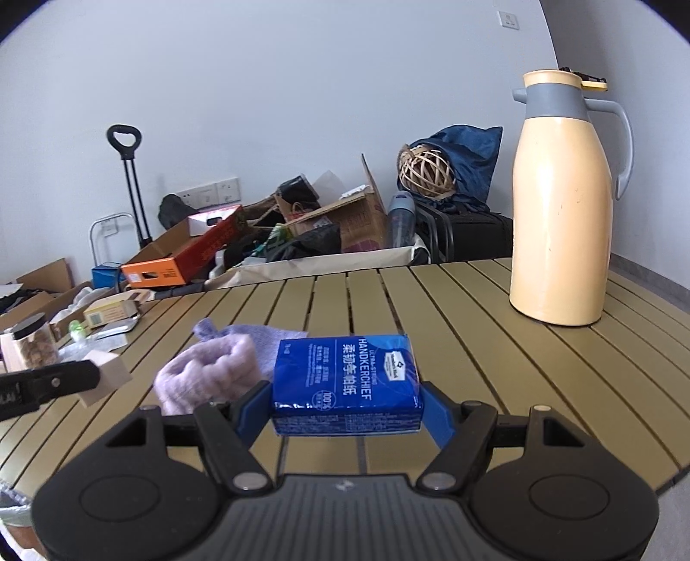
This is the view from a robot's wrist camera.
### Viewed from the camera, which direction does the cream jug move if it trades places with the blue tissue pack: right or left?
Left.

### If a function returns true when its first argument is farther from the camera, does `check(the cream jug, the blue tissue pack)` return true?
Yes.

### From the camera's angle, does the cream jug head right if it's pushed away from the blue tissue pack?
Yes.

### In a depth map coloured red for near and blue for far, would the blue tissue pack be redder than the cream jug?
Yes.

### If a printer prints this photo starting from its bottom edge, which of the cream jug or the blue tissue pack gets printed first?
The blue tissue pack.

